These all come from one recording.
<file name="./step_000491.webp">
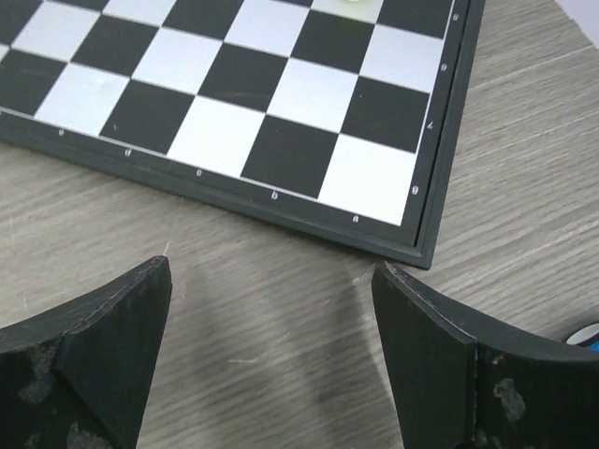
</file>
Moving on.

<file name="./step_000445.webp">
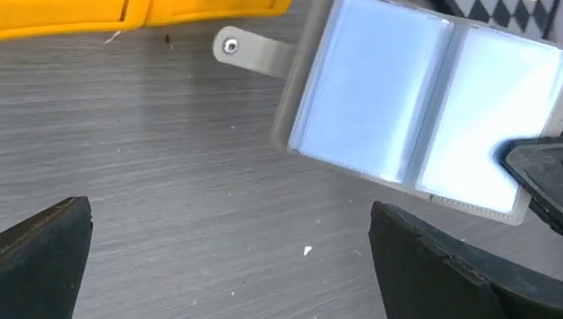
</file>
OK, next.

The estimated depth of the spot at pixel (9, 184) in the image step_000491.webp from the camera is nineteen centimetres.
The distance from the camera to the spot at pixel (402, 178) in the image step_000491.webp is eighteen centimetres.
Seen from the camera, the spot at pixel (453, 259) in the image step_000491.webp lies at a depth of nineteen centimetres.
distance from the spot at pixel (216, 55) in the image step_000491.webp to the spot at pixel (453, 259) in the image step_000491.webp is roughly fifteen centimetres
